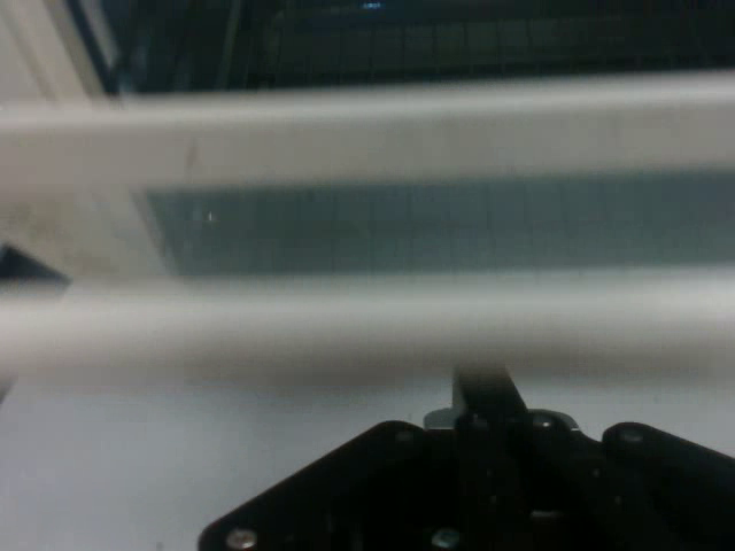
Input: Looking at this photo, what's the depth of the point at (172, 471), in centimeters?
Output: The camera is 39.7 centimeters from the point at (172, 471).
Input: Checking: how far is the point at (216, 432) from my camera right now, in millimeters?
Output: Around 410 millimeters.
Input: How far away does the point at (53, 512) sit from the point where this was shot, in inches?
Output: Its depth is about 15.2 inches.
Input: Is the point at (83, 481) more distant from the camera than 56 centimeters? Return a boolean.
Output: False
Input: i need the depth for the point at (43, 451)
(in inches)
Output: The depth is 16.1 inches.
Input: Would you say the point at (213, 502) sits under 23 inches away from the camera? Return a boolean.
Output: True
